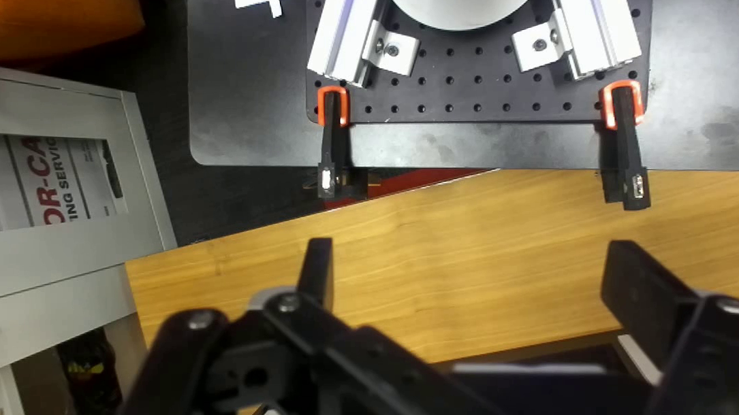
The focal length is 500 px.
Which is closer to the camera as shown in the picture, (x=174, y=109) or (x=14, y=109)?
(x=14, y=109)

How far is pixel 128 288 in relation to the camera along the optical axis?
1277 mm

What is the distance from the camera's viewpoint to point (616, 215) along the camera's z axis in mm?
807

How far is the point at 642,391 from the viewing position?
0.09 m

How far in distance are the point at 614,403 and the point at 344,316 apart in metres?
0.89

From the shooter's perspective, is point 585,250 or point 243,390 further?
point 585,250

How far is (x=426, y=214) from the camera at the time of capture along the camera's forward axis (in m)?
0.90

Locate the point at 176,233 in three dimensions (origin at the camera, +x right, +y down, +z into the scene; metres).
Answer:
(-0.582, 0.076, 1.518)

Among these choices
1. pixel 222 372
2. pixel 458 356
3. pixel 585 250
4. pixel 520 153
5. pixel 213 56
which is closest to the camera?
pixel 222 372

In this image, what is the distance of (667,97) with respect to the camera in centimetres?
38.9

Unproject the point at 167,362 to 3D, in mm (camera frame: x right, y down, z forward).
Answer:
(-38, 29, 96)

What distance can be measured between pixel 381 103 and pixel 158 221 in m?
1.24

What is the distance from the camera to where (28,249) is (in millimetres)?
1059

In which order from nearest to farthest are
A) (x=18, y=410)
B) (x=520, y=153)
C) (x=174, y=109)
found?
(x=520, y=153), (x=18, y=410), (x=174, y=109)

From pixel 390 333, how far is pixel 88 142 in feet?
3.29

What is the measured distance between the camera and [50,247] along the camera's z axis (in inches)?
43.66

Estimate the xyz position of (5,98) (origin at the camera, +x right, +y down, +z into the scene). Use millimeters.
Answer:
(-817, -245, 1132)

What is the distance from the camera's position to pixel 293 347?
10.5 cm

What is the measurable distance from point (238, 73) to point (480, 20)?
24.0cm

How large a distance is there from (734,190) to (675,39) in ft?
1.64

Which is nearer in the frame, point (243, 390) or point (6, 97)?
point (243, 390)

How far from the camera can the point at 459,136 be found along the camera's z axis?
16.55 inches

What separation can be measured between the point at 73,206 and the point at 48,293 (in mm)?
274
